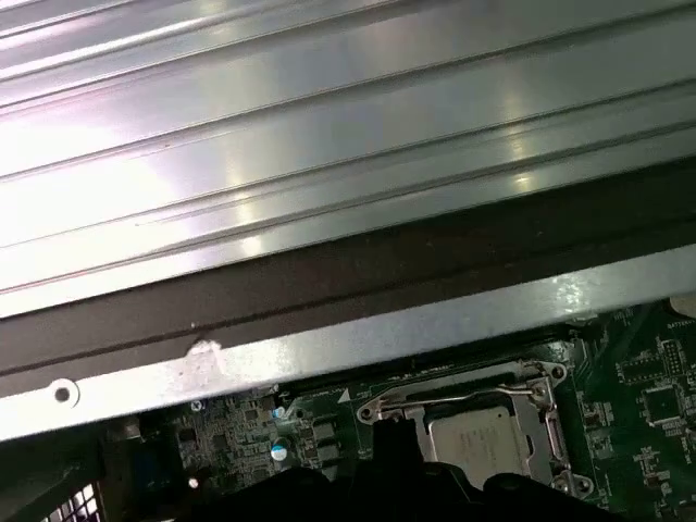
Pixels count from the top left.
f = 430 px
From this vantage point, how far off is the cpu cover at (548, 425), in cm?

20

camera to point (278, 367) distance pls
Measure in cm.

6

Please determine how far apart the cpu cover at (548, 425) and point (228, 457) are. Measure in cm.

16

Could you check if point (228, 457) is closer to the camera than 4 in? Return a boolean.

False

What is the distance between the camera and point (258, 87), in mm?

192

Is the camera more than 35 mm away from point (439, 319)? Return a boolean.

True

